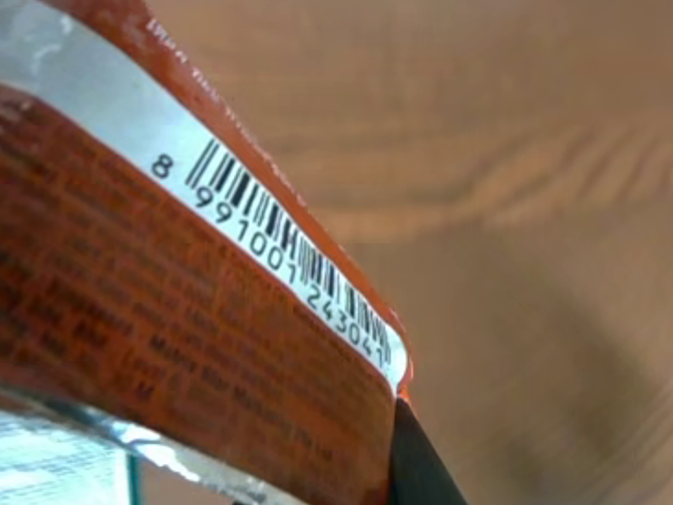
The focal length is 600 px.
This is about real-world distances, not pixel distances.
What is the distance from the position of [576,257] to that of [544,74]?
12.4cm

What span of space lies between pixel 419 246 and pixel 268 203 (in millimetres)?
216

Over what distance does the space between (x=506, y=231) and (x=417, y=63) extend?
100 millimetres

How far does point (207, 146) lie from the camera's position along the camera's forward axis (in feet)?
0.20

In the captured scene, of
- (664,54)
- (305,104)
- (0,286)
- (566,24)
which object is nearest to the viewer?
(0,286)

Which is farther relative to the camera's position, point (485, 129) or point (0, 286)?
point (485, 129)

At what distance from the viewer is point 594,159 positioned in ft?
1.27

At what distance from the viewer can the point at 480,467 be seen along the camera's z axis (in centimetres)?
26.4

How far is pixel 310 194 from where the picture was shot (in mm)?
250

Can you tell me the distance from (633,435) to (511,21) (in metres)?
0.26

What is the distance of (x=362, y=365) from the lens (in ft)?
0.24

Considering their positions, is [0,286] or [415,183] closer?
[0,286]

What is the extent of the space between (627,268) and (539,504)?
0.17m

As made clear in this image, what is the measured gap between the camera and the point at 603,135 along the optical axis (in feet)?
1.32

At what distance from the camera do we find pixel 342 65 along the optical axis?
28.0 cm

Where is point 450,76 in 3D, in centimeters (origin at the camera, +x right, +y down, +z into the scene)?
(6.3, -9.7, 32.5)

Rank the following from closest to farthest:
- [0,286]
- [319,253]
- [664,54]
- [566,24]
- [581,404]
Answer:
[0,286] < [319,253] < [581,404] < [566,24] < [664,54]

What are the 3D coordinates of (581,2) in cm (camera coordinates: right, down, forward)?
(18.5, -18.9, 44.0)

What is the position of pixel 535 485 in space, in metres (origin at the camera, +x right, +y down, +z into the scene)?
(0.092, 0.108, 0.281)

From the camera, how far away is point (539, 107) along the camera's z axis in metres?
0.37

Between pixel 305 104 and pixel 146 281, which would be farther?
pixel 305 104

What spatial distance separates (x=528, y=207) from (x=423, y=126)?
0.267ft

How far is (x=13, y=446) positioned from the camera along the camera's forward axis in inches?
5.52
